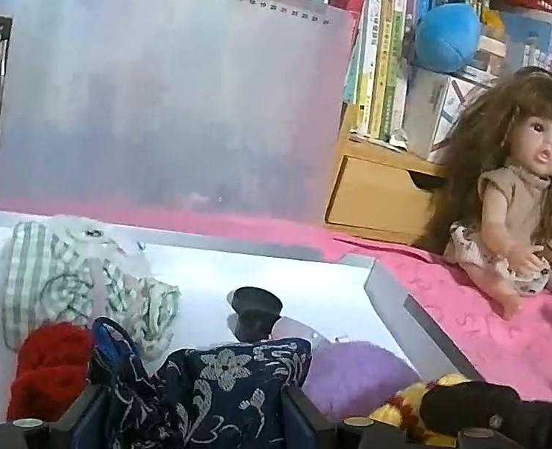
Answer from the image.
How far back from the lens is pixel (109, 380)? -> 132 millimeters from the camera.
Distance from camera to pixel (246, 394): does it exceed 80 millimeters? -> Yep
what is distance between pixel (448, 286) and pixel (54, 26) -> That's roughly 401 millimeters.
